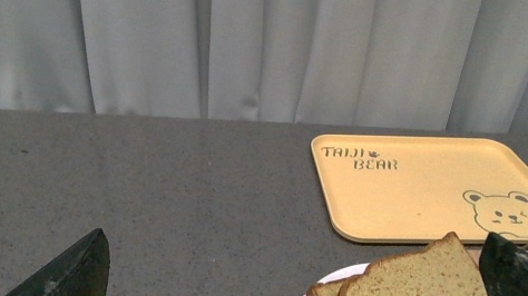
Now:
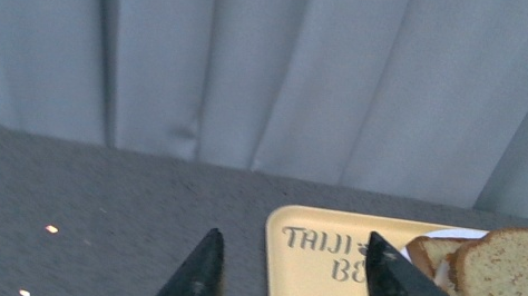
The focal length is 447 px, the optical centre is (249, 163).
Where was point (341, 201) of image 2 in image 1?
[355, 132]
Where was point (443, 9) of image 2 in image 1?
[396, 3]
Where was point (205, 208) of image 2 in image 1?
[272, 143]
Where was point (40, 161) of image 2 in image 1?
[168, 129]
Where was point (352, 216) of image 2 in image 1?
[363, 137]
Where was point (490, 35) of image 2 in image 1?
[427, 14]
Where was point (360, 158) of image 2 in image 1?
[363, 103]
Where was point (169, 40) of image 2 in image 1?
[239, 45]
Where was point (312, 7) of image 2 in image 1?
[320, 13]
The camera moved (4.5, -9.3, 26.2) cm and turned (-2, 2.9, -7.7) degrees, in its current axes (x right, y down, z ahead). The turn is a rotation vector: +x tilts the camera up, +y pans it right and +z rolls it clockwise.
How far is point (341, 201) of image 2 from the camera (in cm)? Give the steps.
In image 1: (355, 132)
Lens distortion: small
Without the rotation = (355, 132) rotated by (2, -2.9, 7.7) degrees = (336, 130)
Shift in y = 130 - 201 = -71 px
Pixels from centre = 130 - 163 = -33 px
Depth = (focal length * move down - pixels from centre * move ahead) / shift = (447 * (-9.3) - (-33) * 26.2) / (-71) = (-4157.1 - (-864.6)) / (-71) = -3292.5 / (-71) = 46.4 cm
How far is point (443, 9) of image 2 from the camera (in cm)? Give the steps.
In image 1: (396, 3)
Lens distortion: small
Without the rotation = (396, 3) rotated by (2, -2.9, 7.7) degrees = (394, 8)
Shift in x = 394 - 443 = -49 px
Pixels from centre = 394 - 249 = 145 px
Depth = (focal length * move right - pixels from centre * move ahead) / shift = (447 * 4.5 - 145 * 26.2) / (-49) = (2011.5 - 3799) / (-49) = -1787.5 / (-49) = 36.5 cm
